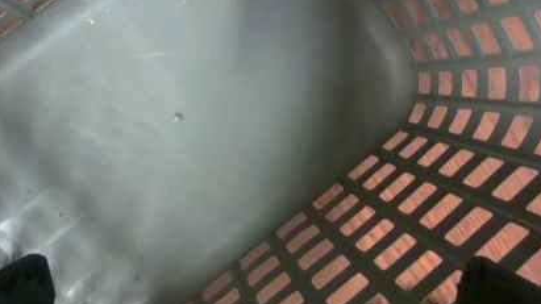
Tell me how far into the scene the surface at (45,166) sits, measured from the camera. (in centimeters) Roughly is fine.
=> approx. 32 cm
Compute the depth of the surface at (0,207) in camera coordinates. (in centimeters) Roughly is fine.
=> approx. 31 cm
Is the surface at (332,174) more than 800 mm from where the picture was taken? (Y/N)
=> N
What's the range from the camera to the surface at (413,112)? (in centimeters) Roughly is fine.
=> approx. 37 cm
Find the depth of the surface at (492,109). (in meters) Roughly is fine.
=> approx. 0.30 m
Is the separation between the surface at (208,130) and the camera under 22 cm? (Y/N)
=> N
